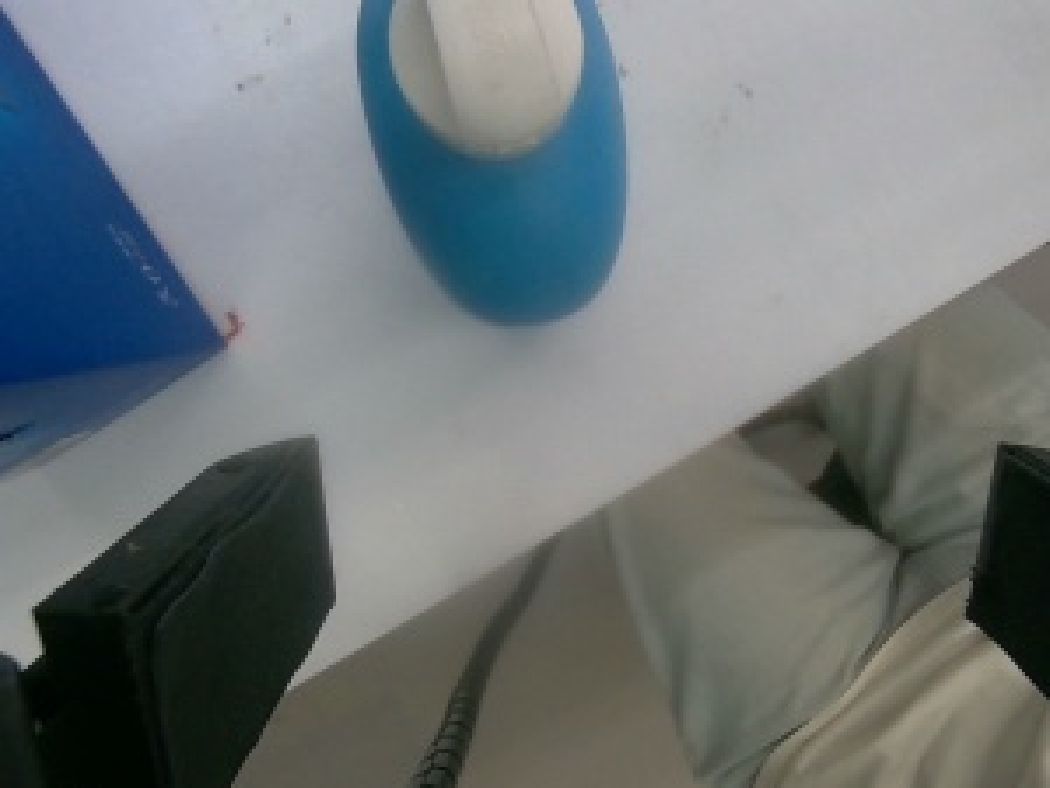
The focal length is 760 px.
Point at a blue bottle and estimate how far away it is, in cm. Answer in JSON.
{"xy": [488, 78], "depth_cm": 12.4}
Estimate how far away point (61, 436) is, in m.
0.260
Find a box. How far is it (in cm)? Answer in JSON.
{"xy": [19, 320], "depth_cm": 19.1}
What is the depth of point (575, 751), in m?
1.110
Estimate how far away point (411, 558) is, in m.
0.332
